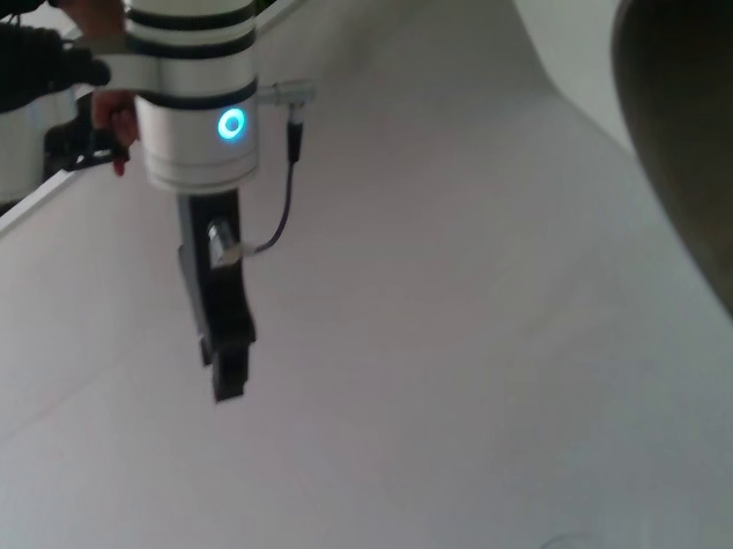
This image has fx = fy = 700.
[request] is the surface at x=405, y=395 nearer to camera compared to the surface at x=716, y=518
[reply] No.
[request] camera distance: the surface at x=68, y=205 less than the surface at x=378, y=268?
[reply] No.
[request] Find the depth of the surface at x=143, y=392. Roughly is fine.
[reply] About 678 millimeters.
[request] Is the surface at x=54, y=482 nearer than 360 millimeters to the camera or not?
[reply] No.
[request] If you measured straight from the surface at x=716, y=518 to the surface at x=378, y=268 with a ruler, what would you get? Roughly is fine.
[reply] About 332 millimeters.
